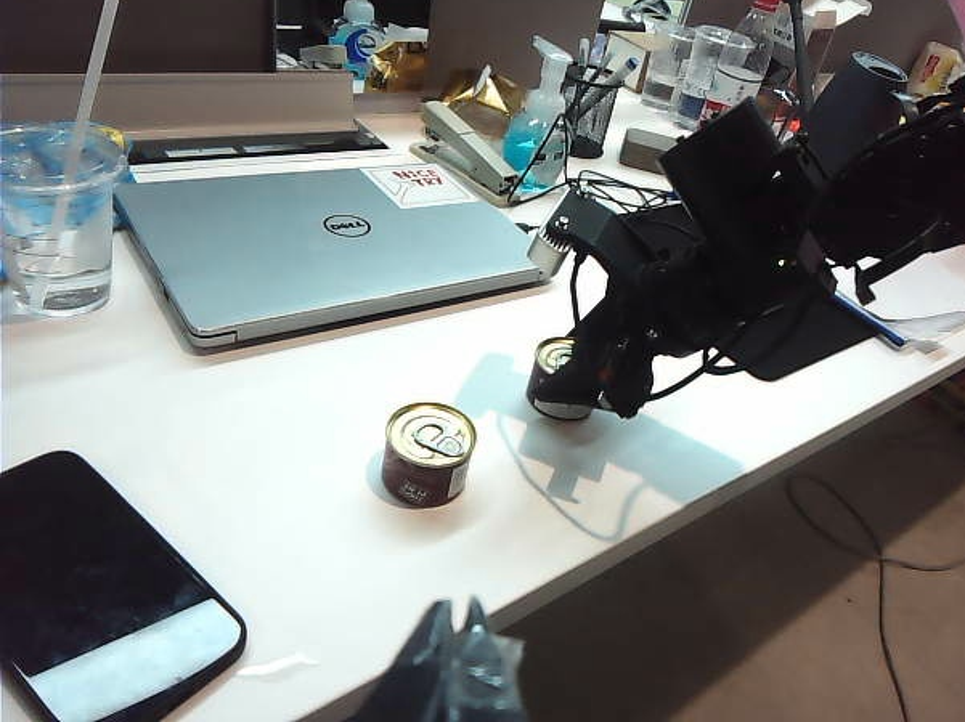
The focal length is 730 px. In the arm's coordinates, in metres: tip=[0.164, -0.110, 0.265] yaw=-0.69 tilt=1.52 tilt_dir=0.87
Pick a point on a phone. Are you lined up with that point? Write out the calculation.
Phone: at (116, 629)
Spot straight below the gripper: below the image
Gap right in the image: about -0.142 m
Gap up in the image: about 0.150 m
Image right, in the arm's axes = (cos(yaw), sin(yaw)) = (cos(-0.69), sin(-0.69)) = (0.771, -0.637)
Image up, in the arm's axes = (-sin(yaw), cos(yaw)) = (0.637, 0.771)
Move = gap right * image right + gap up * image up = -0.142 * (0.771, -0.637) + 0.150 * (0.637, 0.771) = (-0.014, 0.206) m
Target = tip + move = (0.164, -0.110) + (-0.014, 0.206) = (0.150, 0.096) m
Length of the move = sqrt((-0.014)^2 + 0.206^2) = 0.206 m
Lined up (within 0.02 m)? 0.206 >= 0.02, so no
